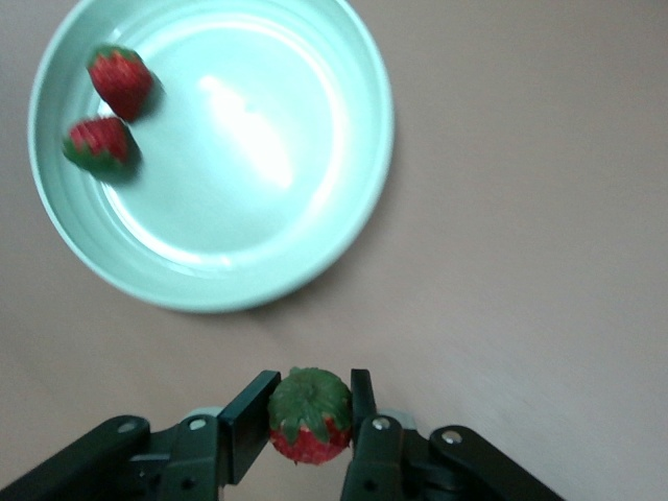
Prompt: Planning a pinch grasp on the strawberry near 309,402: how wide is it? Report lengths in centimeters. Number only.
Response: 2.7

